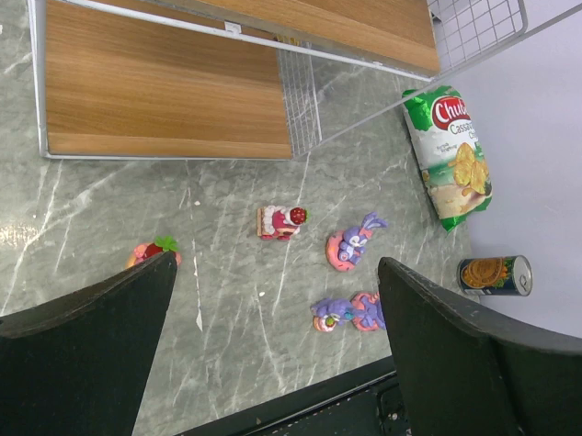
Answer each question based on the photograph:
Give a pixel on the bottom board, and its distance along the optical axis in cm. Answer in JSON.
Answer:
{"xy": [163, 89], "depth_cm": 42.2}

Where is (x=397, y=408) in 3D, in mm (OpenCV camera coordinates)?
(167, 297, 557)

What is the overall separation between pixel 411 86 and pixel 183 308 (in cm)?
61.2

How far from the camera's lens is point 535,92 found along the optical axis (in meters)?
0.692

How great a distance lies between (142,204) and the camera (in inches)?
15.82

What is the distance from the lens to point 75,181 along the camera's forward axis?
1.209ft

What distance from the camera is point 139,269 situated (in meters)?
0.121

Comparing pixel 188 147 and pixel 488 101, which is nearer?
pixel 188 147

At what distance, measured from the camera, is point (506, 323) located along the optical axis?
0.080m

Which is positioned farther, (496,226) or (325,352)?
(496,226)

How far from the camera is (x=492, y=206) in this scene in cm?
76.8

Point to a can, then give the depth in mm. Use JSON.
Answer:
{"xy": [494, 276], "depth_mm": 659}

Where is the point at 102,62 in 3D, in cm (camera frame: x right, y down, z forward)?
(-20.5, -16.9, 38.7)

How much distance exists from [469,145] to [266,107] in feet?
1.285

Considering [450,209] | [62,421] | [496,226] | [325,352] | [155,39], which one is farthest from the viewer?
[496,226]

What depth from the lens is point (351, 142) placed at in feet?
1.984

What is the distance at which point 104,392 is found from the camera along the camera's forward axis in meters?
0.094

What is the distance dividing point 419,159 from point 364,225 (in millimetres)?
251

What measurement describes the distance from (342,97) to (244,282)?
0.355m
